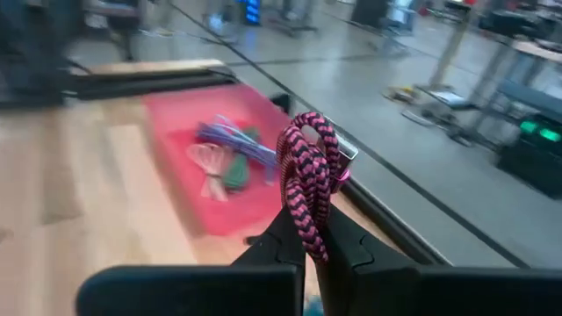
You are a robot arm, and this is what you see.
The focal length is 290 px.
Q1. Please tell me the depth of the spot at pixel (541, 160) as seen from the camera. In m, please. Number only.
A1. 1.97

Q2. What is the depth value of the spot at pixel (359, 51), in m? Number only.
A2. 4.58

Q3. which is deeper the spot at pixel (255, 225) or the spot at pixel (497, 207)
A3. spot at pixel (497, 207)

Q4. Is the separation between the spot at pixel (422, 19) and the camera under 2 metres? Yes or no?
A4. No.

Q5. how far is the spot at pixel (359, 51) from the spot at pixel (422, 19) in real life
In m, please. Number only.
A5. 1.29

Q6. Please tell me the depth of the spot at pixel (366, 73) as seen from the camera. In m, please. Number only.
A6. 3.78

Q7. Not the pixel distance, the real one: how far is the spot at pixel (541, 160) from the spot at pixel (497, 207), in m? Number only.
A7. 0.50

